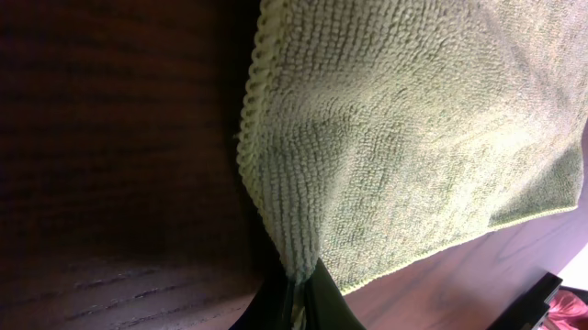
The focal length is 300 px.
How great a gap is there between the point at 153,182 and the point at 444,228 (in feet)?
0.461

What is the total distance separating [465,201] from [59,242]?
0.547ft

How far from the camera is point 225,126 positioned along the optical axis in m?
0.068

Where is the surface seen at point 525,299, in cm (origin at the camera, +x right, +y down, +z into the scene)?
(33.5, 19.6, 43.3)

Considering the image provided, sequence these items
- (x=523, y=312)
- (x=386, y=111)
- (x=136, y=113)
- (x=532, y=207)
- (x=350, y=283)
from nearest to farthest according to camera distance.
1. (x=136, y=113)
2. (x=386, y=111)
3. (x=350, y=283)
4. (x=532, y=207)
5. (x=523, y=312)

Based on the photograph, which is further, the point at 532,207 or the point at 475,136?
the point at 532,207

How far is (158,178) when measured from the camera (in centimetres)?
6.4

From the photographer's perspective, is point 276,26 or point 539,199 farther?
point 539,199

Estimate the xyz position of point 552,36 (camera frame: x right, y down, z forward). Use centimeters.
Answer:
(12.5, -6.3, 14.4)

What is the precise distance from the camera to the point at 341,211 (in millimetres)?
102

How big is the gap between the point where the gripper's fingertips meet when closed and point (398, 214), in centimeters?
5.3

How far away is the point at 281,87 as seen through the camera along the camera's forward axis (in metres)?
0.072

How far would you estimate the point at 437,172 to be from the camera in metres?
0.130

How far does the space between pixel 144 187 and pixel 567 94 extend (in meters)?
0.244

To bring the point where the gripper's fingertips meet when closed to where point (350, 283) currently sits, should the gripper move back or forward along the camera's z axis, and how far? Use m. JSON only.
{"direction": "forward", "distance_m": 0.023}

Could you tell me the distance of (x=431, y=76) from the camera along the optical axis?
0.323 ft

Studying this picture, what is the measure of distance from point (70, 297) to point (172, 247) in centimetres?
2.2

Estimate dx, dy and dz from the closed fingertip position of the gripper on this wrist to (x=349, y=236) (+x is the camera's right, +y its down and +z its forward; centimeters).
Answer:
(2.1, -0.7, 1.5)

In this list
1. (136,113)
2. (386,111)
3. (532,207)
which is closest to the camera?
(136,113)

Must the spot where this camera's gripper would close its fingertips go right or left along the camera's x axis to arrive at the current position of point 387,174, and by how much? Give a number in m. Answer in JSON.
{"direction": "right", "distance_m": 0.034}

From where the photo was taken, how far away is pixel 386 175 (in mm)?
109

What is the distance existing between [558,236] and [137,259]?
536 mm

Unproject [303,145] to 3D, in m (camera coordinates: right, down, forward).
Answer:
(0.002, -0.006, 0.082)

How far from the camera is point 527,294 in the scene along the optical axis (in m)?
0.443

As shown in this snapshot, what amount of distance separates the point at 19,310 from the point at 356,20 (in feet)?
0.314

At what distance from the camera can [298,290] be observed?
0.077 meters
